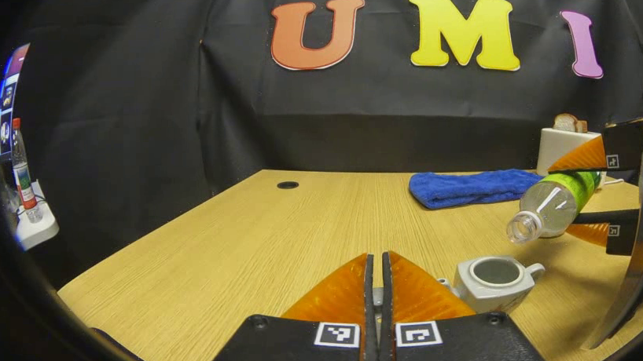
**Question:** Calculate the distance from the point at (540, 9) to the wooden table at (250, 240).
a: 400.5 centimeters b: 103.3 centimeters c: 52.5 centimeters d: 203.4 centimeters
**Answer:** b

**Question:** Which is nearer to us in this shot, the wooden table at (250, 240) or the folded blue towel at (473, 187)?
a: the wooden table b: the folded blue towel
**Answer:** a

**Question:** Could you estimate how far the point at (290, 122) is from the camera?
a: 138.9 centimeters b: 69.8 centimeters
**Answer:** b

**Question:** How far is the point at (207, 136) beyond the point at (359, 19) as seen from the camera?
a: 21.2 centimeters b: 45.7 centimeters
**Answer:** a

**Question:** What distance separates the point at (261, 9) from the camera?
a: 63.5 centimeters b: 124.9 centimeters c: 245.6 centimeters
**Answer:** a

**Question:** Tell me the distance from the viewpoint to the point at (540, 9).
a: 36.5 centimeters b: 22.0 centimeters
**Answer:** a

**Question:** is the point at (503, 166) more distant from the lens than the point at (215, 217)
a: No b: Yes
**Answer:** b

